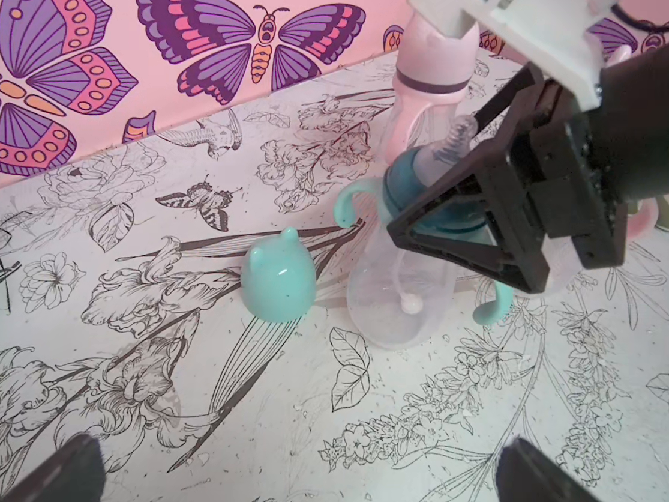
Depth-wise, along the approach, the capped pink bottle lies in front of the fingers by 30 centimeters.
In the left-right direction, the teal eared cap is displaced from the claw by 2 centimeters to the left.
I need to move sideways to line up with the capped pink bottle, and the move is 11 centimeters to the right.
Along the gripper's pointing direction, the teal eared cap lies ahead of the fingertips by 21 centimeters.
